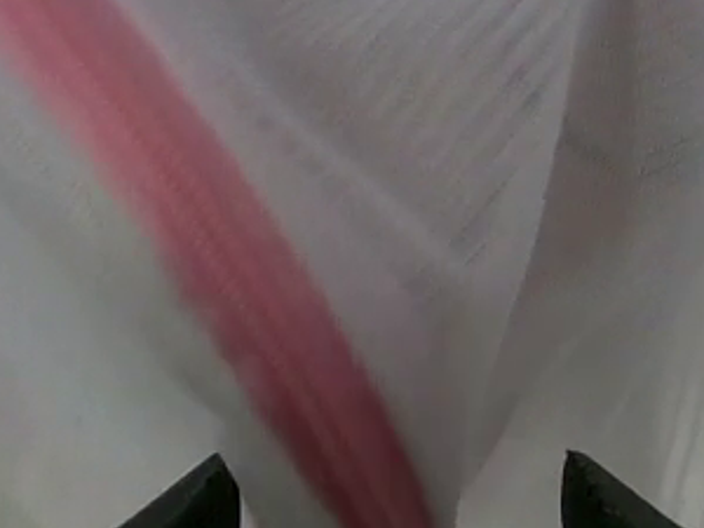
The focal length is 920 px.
Q1. Pixel column 212, row 141 — depth?
A1. 20.3 cm

Q2. distance from pixel column 212, row 141 to pixel column 442, row 327?
A2. 6.4 cm

Q3. If you stretched a string from pixel column 285, row 313 straight to pixel column 205, row 123, how long would it be?
A3. 4.5 cm

Q4. How long would a straight line from pixel column 102, row 465 to pixel column 212, row 296 be?
A4. 5.1 cm

Q5. Pixel column 102, row 465 is how far from the camera?
A5. 21.2 cm

